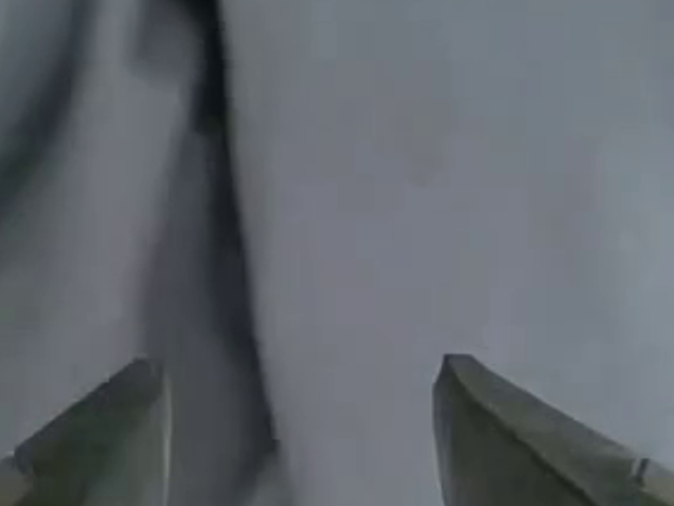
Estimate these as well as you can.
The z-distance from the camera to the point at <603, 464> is 7.7 cm.
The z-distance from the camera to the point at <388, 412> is 17.3 cm.
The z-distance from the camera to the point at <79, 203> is 14.0 cm.
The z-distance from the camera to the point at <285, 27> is 14.2 cm.
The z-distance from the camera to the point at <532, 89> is 16.9 cm.
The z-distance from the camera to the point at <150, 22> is 13.8 cm.
